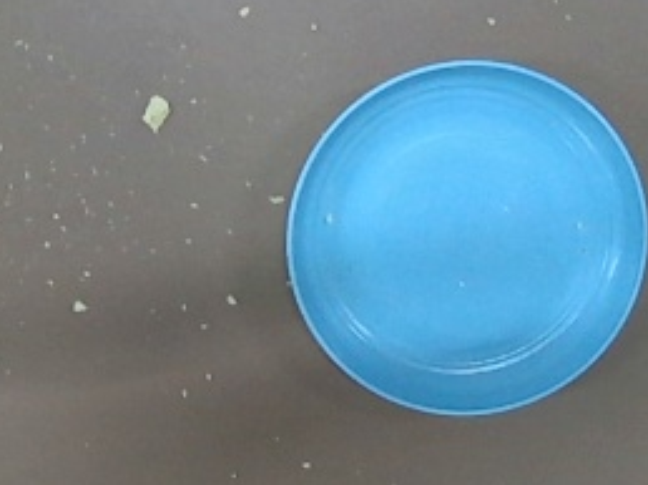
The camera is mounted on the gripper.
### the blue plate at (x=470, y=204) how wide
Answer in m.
~0.198 meters

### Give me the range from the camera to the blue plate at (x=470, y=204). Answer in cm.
~54.9 centimeters

